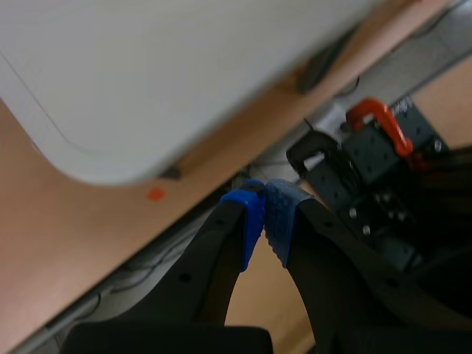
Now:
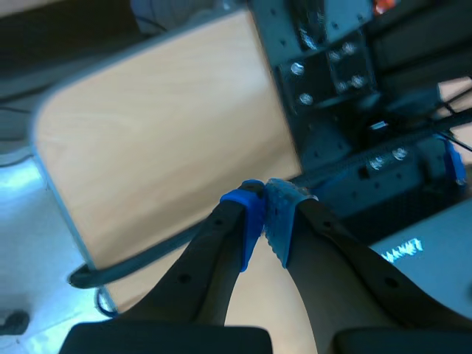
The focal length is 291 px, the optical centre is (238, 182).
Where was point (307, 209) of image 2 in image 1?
on the gripper
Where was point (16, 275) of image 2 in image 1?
out of view
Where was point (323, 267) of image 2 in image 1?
on the gripper
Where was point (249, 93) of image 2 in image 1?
hidden
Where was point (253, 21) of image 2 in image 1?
[315, 187]
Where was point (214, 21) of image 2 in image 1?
hidden
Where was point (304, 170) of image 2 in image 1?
hidden
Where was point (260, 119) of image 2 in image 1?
hidden
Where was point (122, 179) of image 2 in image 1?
[261, 316]
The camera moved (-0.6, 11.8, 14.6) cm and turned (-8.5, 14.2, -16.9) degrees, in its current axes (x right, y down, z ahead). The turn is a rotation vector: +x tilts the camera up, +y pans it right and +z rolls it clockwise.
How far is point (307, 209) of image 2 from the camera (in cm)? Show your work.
Same point in image 1: it moves with the camera, so can't triangulate
Depth by eye ~ 10.0 cm
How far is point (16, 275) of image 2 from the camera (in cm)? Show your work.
Same point in image 1: out of view, so can't triangulate
Depth by eye ~ 91.7 cm
